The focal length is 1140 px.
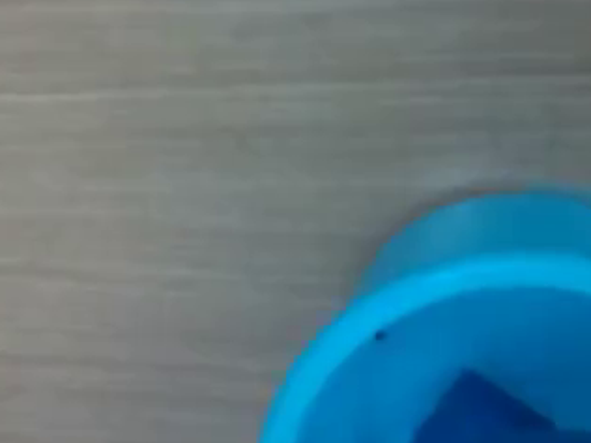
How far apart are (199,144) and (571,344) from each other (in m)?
0.100

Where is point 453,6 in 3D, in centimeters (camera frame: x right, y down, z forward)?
(3.6, -4.9, 25.6)

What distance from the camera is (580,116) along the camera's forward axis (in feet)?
0.849

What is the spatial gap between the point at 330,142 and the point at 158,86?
4.3 cm

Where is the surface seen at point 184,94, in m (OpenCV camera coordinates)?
(-0.026, -0.030, 0.271)

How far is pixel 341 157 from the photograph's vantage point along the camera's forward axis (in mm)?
270

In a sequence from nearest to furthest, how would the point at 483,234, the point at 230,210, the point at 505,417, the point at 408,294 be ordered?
the point at 408,294
the point at 483,234
the point at 505,417
the point at 230,210

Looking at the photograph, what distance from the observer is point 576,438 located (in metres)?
0.160

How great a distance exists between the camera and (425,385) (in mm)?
277

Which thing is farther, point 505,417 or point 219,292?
point 219,292

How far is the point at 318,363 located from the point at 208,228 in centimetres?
8.1

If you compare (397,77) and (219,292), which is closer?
(397,77)

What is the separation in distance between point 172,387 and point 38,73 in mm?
85

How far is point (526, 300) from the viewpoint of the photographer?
267 millimetres

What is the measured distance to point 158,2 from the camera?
265 mm

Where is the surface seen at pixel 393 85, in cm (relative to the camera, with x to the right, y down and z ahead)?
(2.3, -3.2, 26.3)

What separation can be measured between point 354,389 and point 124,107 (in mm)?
86

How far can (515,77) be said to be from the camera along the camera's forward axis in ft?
0.847

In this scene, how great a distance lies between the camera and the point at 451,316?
272mm

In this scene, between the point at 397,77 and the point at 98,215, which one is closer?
the point at 397,77

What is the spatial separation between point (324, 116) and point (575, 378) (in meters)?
0.086

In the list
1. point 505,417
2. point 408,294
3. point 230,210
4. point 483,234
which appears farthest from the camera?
point 230,210

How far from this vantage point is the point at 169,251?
0.283m
